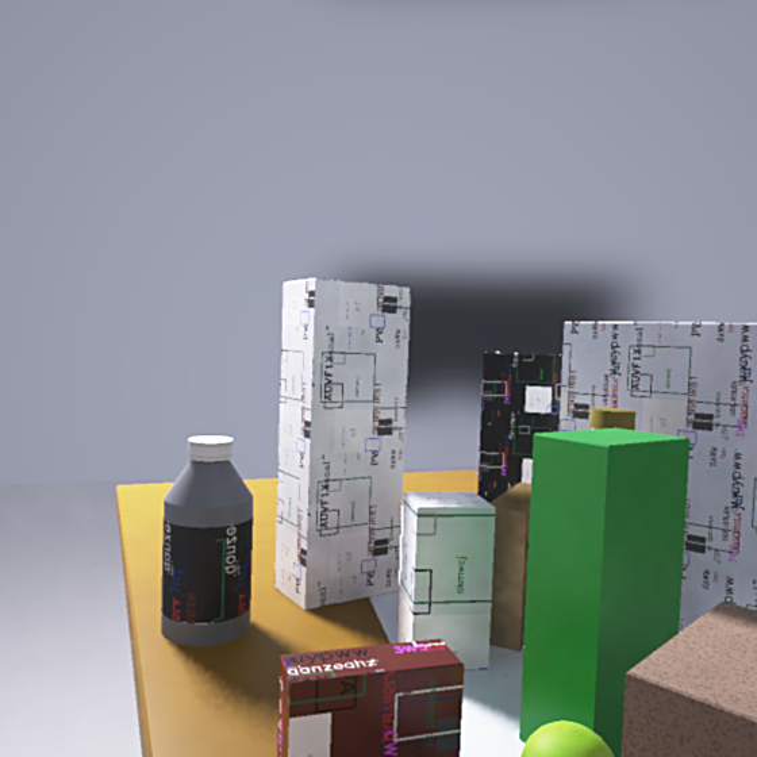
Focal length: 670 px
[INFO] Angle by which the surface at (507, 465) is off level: 90°
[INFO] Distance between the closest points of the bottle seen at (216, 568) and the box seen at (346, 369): 1.7 inches
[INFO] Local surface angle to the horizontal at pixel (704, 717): 90°
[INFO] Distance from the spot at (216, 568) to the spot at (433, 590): 5.7 inches
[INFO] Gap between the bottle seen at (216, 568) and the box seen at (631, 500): 8.0 inches
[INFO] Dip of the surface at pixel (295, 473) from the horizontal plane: 90°
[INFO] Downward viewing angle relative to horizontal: 3°
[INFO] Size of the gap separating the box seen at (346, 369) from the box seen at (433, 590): 3.2 inches
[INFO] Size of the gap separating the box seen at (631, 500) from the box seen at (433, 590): 2.5 inches
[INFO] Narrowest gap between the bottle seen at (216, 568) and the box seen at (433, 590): 4.2 inches
